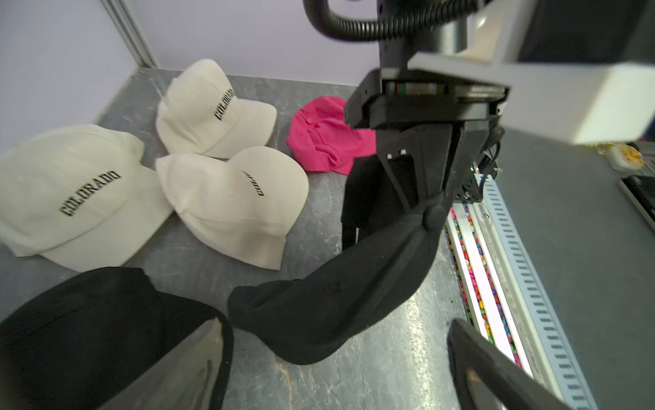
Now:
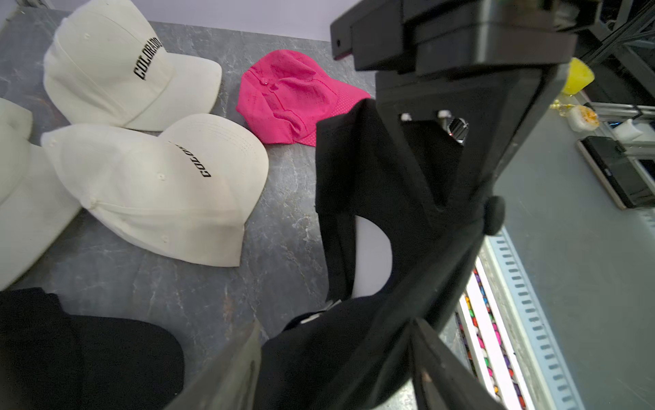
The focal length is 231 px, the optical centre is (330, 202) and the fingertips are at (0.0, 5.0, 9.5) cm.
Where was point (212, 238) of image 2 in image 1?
[261, 244]
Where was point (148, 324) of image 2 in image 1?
[209, 306]
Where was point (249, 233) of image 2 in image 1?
[289, 244]
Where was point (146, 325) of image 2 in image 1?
[207, 307]
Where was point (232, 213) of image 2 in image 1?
[278, 226]
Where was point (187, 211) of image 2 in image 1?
[246, 220]
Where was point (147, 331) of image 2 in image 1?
[208, 311]
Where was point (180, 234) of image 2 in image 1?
[239, 239]
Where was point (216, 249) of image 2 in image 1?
[263, 254]
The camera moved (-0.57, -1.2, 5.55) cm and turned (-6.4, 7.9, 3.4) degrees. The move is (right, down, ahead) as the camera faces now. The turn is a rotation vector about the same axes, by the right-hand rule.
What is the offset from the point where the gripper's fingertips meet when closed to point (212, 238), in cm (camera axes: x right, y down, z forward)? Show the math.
Match in image 1: (261, 244)
Lens distortion: small
With the camera's turn undone = (261, 244) rotated by (6.4, -7.9, -3.4) degrees = (228, 224)
Parallax in x = 228 − 212 = 16 px
Pixels from centre = 228 − 330 = -102 px
Depth = (focal length × move right − pixels from centre × move ahead) / parallax = (231 × (-0.57) − (-102) × 5.55) / 16 = (-131.67 − (-566.1)) / 16 = 434.43 / 16 = 27.2 cm
Right of the camera ≈ -13.9 cm
Down from the camera ≈ 4.0 cm
From the fingertips = (right, down, depth) − fingertips = (-13.9, 4.0, 27.2) − (0.0, 5.0, 9.5) = (-13.9, -1.0, 17.7) cm
Between the fingers? no
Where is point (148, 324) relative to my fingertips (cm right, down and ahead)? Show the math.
Match in image 1: (209, 306)
Lens distortion: small
With the camera's turn undone = (209, 306) rotated by (6.4, -7.9, -3.4) degrees = (178, 292)
Parallax in y = 292 − 324 = -32 px
Pixels from centre = 292 − 202 = 90 px
Depth = (focal length × move down − pixels from centre × move ahead) / parallax = (231 × (-1.2) − 90 × 5.55) / (-32) = (-277.2 − 499.5) / (-32) = -776.7 / (-32) = 24.3 cm
Right of the camera ≈ -19.2 cm
Down from the camera ≈ 12.1 cm
From the fingertips = (right, down, depth) − fingertips = (-19.2, 12.1, 24.3) − (0.0, 5.0, 9.5) = (-19.2, 7.1, 14.8) cm
Between the fingers? no
